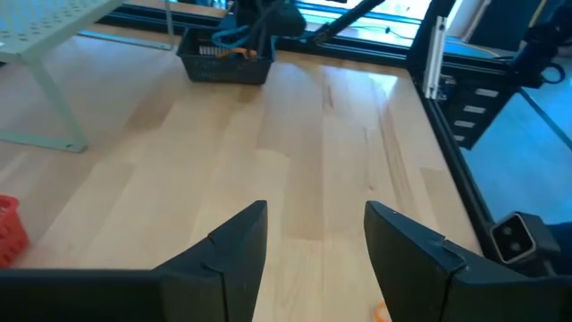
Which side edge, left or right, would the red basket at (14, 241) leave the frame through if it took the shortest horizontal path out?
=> left
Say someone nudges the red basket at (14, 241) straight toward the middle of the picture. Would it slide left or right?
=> right
